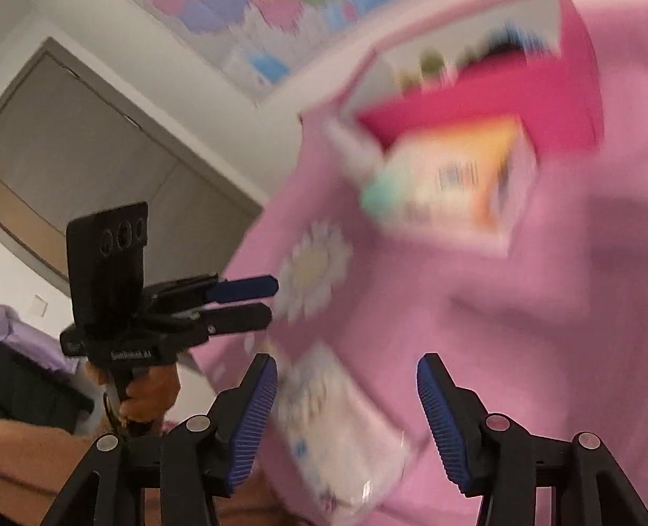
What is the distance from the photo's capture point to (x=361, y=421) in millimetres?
194

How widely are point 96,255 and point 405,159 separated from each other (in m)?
0.24

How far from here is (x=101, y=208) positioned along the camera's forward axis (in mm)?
1235

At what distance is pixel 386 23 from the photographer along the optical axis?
38.2 cm

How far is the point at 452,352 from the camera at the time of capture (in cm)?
18.7

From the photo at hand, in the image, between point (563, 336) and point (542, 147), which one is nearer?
point (563, 336)

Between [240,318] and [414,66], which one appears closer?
[240,318]

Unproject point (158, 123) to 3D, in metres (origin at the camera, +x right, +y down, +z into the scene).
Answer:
(-0.791, -0.660, 1.297)

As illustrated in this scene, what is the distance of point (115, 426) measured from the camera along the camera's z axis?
0.749 feet

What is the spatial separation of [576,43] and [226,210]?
154.0 centimetres

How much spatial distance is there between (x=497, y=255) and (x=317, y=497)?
211mm

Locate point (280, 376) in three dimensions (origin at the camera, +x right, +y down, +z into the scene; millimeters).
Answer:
(-43, 108, 296)

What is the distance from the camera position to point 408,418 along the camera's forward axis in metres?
0.18

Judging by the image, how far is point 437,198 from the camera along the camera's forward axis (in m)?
0.20

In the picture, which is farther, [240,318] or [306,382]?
[306,382]

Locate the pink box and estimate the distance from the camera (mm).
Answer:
(573,80), 133 mm

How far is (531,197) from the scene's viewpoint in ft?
0.66

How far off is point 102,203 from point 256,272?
1.22 meters
